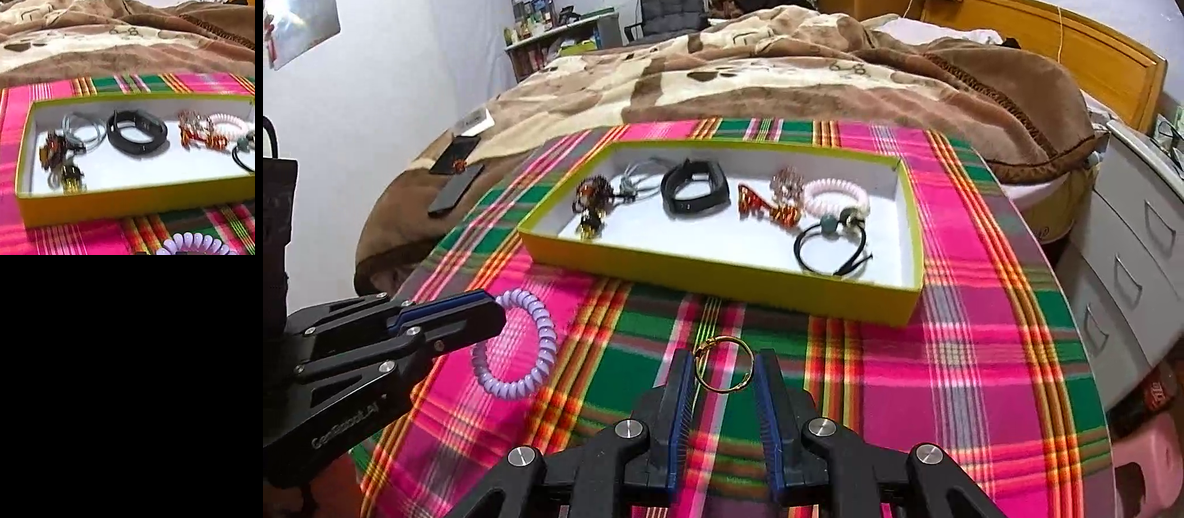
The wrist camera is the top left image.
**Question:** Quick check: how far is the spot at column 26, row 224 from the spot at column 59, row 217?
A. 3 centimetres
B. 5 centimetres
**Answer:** A. 3 centimetres

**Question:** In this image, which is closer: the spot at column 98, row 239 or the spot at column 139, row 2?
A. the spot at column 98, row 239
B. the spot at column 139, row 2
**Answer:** A. the spot at column 98, row 239

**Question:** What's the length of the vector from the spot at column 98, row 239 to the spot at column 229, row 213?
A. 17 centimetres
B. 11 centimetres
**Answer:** B. 11 centimetres

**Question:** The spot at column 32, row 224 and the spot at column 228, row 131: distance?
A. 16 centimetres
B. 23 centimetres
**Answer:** B. 23 centimetres

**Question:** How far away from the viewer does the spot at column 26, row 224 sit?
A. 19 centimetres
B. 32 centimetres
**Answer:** A. 19 centimetres

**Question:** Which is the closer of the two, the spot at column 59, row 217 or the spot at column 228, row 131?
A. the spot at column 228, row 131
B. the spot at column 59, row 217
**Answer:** B. the spot at column 59, row 217

